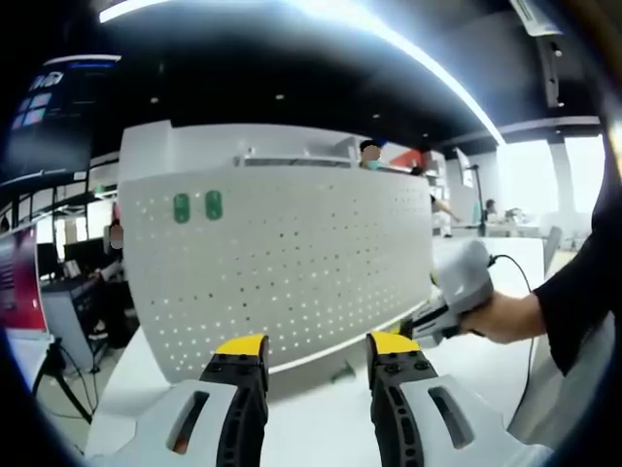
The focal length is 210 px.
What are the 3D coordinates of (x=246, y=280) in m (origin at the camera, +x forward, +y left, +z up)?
(0.310, 0.109, -0.068)

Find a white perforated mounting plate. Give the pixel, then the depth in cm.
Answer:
[282, 263], 33.7 cm

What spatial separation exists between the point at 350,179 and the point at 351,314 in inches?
10.92

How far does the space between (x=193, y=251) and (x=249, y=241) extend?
89mm

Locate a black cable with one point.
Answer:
(529, 281)

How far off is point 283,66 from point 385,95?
1513mm

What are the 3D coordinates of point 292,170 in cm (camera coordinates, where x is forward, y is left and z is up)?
(33.8, 3.9, 11.3)

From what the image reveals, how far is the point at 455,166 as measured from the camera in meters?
4.153

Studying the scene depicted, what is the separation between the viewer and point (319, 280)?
37.0 cm

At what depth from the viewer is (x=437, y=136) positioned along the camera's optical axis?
11.503 ft

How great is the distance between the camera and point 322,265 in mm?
372

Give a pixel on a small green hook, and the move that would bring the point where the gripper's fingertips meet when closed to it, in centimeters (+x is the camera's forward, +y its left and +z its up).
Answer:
(340, 371), offset (19.9, -5.0, -19.6)

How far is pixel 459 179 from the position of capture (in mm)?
4082

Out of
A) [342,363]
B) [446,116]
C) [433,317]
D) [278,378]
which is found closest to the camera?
[433,317]

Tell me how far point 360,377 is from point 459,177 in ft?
17.902

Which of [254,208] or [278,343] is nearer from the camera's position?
[254,208]

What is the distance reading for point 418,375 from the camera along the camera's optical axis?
6.0 centimetres

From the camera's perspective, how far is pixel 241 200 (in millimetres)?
302

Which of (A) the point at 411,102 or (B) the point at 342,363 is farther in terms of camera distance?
(A) the point at 411,102

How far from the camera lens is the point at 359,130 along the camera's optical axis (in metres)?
3.188
